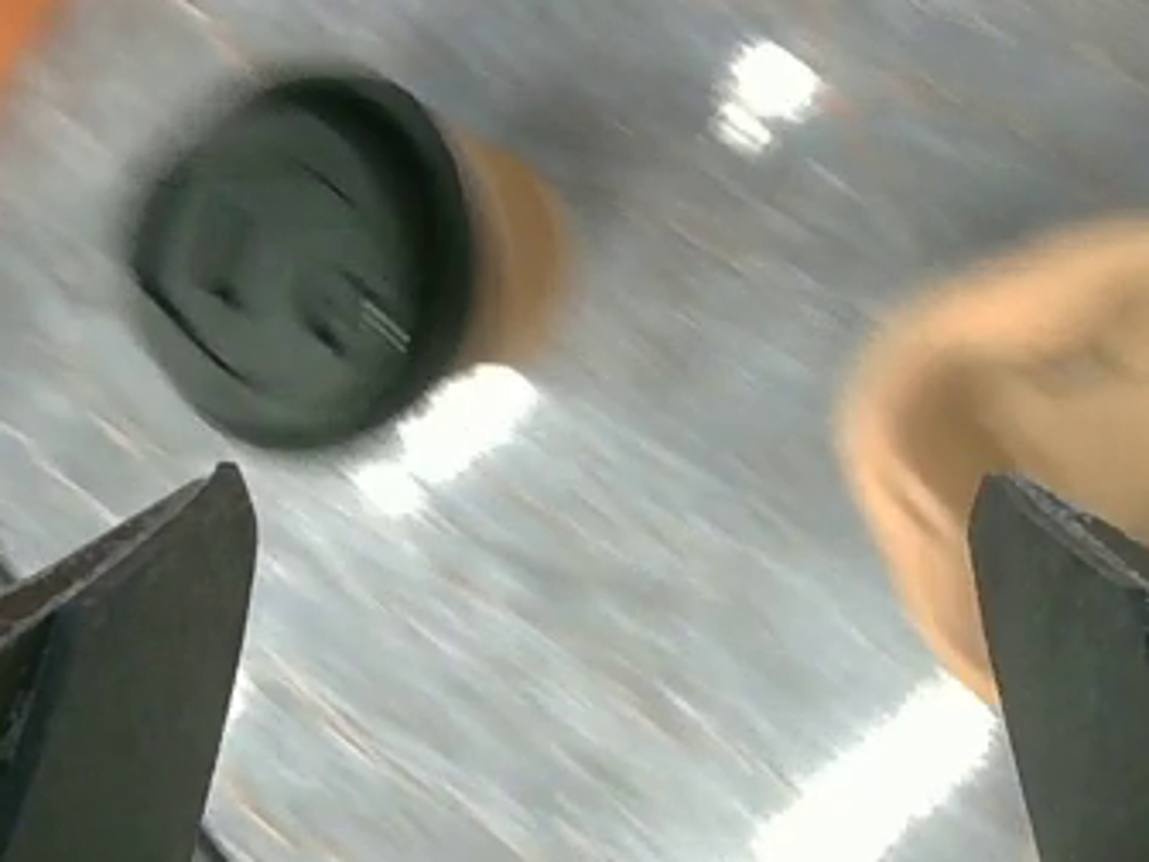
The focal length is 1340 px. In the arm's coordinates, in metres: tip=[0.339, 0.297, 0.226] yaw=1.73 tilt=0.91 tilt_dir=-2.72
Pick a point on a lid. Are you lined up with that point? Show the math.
Lid: pixel (302, 251)
Where the gripper would land, going straight down: (839, 414)
Error right in the picture ≈ -0.103 m
Error up in the picture ≈ 0.037 m
Picture right, in the arm's axes = (cos(yaw), sin(yaw)) = (cos(1.73), sin(1.73)) = (-0.159, 0.987)
Picture up, in the arm's axes = (-sin(yaw), cos(yaw)) = (-0.987, -0.159)
Move = error right × picture right + error up × picture up = -0.103 × (-0.159, 0.987) + 0.037 × (-0.987, -0.159) = (-0.020, -0.108) m
Target = tip + move = (0.339, 0.297) + (-0.020, -0.108) = (0.319, 0.189) m
Length of the move = √((-0.020)² + (-0.108)²) = 0.110 m
Lined up (within 0.02 m)? 0.110 ≥ 0.02, so no
